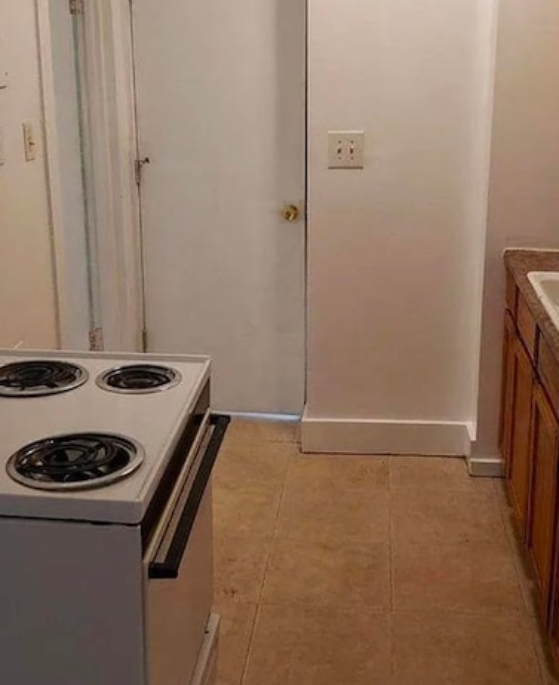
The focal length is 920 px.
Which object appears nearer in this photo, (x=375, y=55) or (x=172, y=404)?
(x=172, y=404)

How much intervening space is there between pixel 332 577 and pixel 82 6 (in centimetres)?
219

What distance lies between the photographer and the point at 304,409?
11.7ft

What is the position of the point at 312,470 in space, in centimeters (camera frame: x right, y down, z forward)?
(12, 47, 345)

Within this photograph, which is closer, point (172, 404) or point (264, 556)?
point (172, 404)

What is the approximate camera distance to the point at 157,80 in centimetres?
349

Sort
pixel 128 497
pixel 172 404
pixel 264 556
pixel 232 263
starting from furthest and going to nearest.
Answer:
1. pixel 232 263
2. pixel 264 556
3. pixel 172 404
4. pixel 128 497

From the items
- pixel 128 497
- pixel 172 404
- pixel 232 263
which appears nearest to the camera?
pixel 128 497

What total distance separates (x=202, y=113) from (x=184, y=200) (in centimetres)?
36

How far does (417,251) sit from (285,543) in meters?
1.12

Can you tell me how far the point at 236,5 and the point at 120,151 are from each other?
0.72 meters

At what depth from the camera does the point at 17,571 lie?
4.93ft

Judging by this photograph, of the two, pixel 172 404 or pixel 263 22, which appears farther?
pixel 263 22

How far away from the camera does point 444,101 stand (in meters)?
3.12

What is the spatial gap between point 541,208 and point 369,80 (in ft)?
2.41

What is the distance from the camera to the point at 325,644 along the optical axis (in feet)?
8.28

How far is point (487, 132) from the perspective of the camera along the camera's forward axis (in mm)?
3052

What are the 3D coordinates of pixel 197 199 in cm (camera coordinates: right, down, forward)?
(-33, -57, 363)

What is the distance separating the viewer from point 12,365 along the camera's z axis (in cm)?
202

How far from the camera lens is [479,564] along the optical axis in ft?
9.40

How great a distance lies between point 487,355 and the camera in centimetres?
327

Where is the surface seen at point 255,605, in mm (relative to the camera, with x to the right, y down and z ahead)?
(-67, 739, 2680)

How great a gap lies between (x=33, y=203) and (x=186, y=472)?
1.19 m
